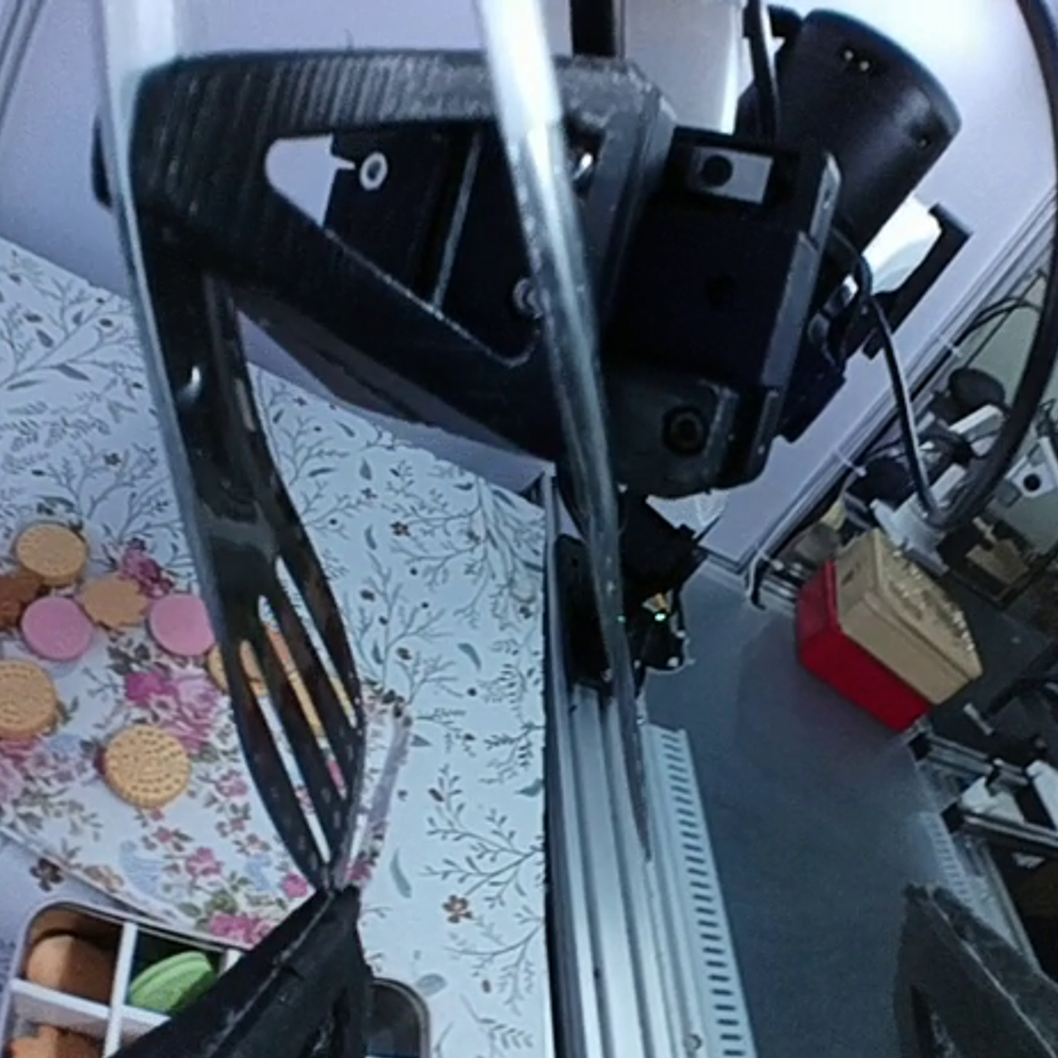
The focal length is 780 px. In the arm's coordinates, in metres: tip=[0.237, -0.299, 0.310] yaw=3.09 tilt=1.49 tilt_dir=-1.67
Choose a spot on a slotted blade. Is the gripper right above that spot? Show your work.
Slotted blade: at (250, 527)
Where the gripper would land: below the picture
Offset right in the picture ≈ -0.064 m
Offset up in the picture ≈ 0.017 m
Picture right, in the arm's axes = (cos(yaw), sin(yaw)) = (cos(3.09), sin(3.09)) = (-0.999, 0.052)
Picture up, in the arm's axes = (-sin(yaw), cos(yaw)) = (-0.052, -0.999)
Move = offset right * picture right + offset up * picture up = -0.064 * (-0.999, 0.052) + 0.017 * (-0.052, -0.999) = (0.063, -0.020) m
Target = tip + move = (0.237, -0.299) + (0.063, -0.020) = (0.300, -0.319) m
Length of the move = sqrt(0.063^2 + (-0.020)^2) = 0.066 m
Lined up (within 0.02 m)? 0.066 >= 0.02, so no
